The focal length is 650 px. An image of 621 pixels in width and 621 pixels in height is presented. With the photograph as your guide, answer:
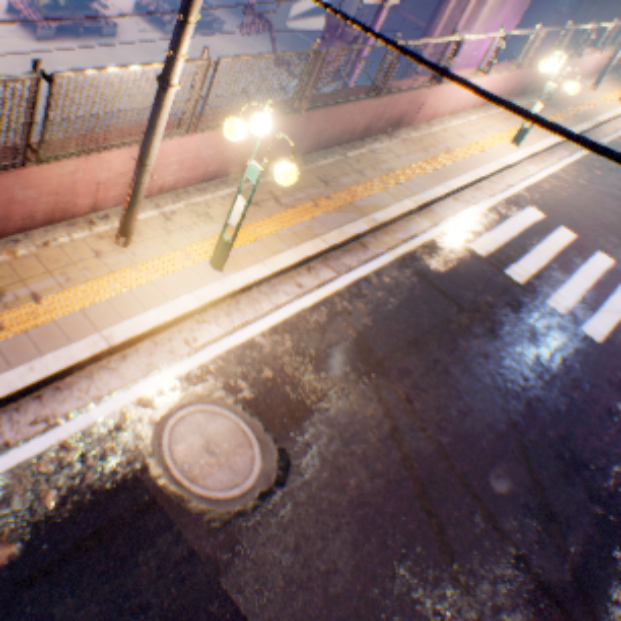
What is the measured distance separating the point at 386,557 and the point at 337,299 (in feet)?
11.8

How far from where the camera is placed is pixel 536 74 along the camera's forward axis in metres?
19.4

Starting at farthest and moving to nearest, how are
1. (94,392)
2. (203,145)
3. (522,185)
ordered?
(522,185) → (203,145) → (94,392)

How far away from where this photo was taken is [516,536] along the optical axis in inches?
308

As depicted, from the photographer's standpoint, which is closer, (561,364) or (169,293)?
(169,293)

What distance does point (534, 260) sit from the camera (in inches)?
498

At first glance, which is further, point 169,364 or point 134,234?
point 134,234

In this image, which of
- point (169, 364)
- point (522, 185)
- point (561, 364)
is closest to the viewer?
point (169, 364)

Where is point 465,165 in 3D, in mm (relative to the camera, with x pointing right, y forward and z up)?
(3305, 14263, 3249)

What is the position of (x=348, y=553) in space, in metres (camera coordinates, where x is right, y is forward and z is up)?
(0.29, 6.81, -2.20)

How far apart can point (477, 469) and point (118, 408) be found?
421 centimetres

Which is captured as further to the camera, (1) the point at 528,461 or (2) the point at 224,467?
(1) the point at 528,461

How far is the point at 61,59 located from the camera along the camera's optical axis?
2326cm

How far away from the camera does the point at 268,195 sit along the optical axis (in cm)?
1038

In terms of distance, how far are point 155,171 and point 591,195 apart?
38.0 ft

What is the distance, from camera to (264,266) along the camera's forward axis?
9033 mm

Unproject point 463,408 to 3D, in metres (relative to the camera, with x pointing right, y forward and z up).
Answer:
(1.87, 8.93, -1.13)

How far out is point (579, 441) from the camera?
370 inches

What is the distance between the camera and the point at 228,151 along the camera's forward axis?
9755 mm

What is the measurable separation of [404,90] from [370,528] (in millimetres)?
9075

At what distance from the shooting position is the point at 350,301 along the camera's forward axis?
9598mm

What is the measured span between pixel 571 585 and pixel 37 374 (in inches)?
230

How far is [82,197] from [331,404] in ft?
13.1
